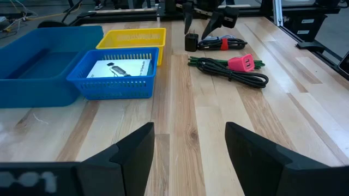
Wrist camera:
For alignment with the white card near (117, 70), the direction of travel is left.
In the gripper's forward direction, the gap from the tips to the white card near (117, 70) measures 25 centimetres.
